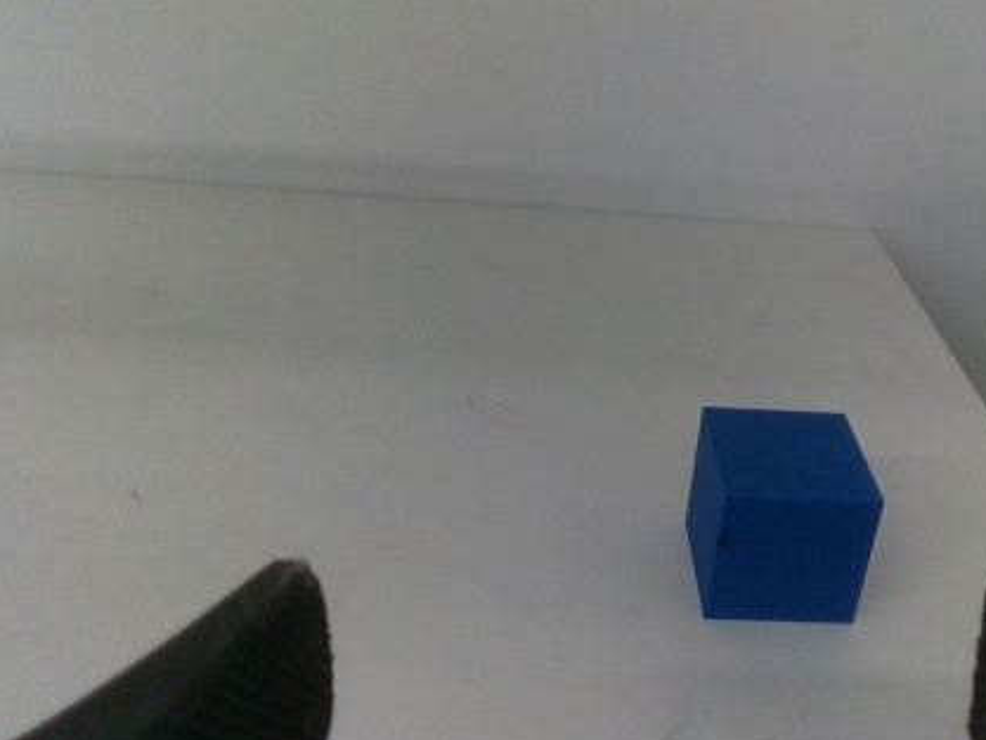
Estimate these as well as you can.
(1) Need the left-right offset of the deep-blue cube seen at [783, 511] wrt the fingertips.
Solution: Should be 49 mm right.
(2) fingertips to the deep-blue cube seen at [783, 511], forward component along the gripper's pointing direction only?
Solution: Around 186 mm forward.
